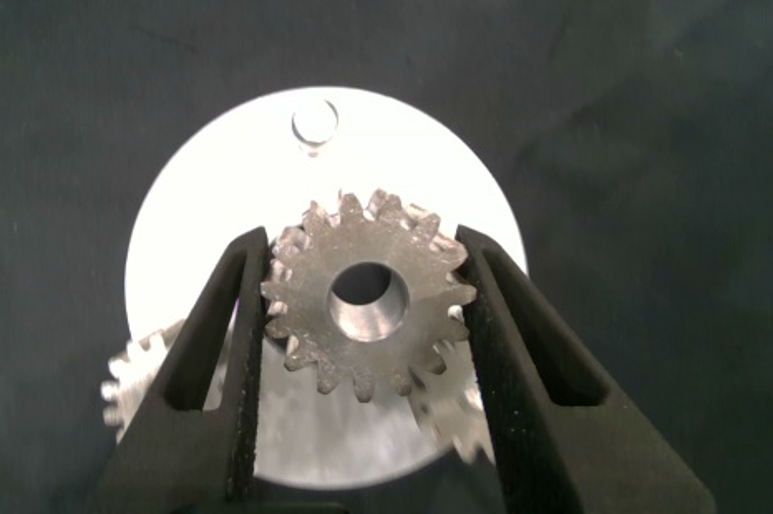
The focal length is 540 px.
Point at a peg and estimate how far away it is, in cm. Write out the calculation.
Position in the image: (314, 126)
Endpoints: (299, 140), (332, 107)
Apparent span = sqrt((332 - 299)^2 + (140 - 107)^2) = 47 px
True span ≈ 1.3 cm
Distance from the camera = focal length * true span / apparent span = 540 * 1.3 / 47 = 14.9 cm
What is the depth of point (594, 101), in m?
0.183
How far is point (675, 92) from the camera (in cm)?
18.2
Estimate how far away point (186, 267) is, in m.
0.187
